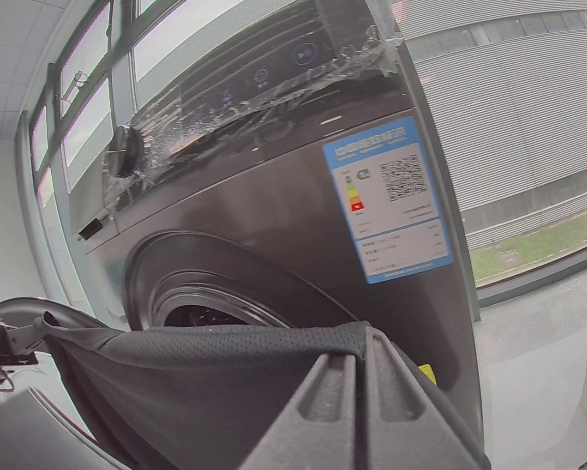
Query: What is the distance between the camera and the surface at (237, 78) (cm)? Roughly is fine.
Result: 17 centimetres
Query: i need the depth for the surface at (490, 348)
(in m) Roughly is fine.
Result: 0.60 metres
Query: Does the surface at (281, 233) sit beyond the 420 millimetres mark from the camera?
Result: no
